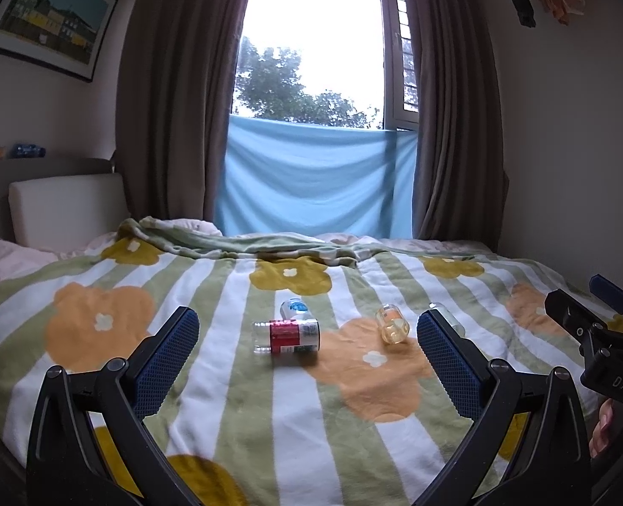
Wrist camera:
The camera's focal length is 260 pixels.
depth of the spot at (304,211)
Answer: 52.5 inches.
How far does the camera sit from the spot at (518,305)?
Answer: 23.3 inches.
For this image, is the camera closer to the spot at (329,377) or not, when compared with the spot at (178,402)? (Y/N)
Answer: N.
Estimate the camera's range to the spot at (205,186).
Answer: 43.4 inches.
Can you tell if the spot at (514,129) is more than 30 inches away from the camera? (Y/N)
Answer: Y.
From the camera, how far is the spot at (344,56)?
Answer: 45.5 inches.
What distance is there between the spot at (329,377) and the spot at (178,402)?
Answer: 9.7 inches.
